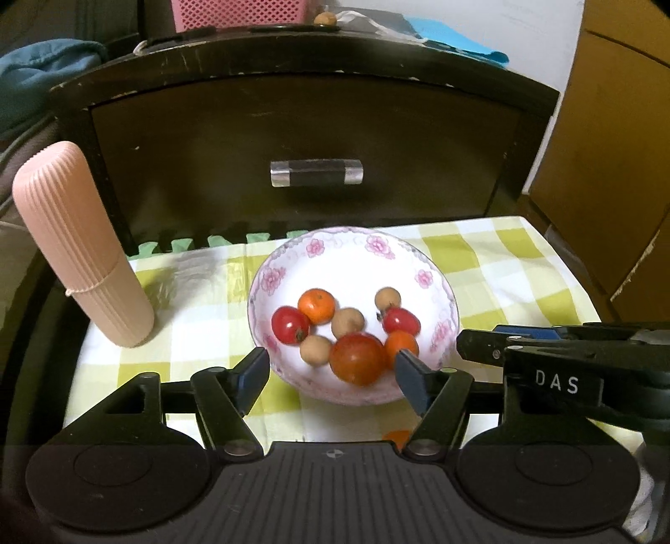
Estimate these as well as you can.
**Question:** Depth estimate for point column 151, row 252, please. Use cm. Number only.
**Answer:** 32.5

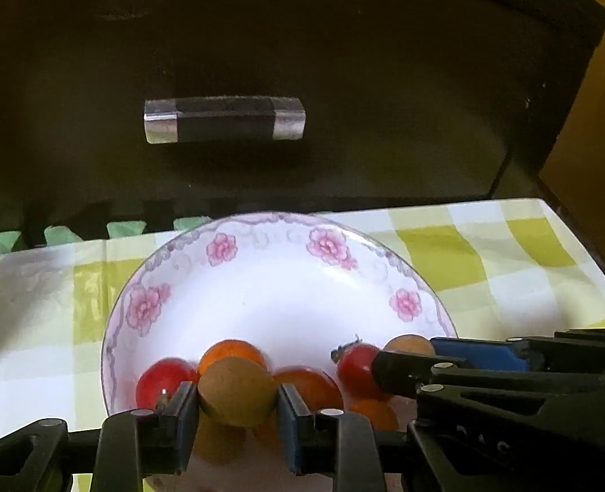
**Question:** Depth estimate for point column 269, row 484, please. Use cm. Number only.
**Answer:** 16.7

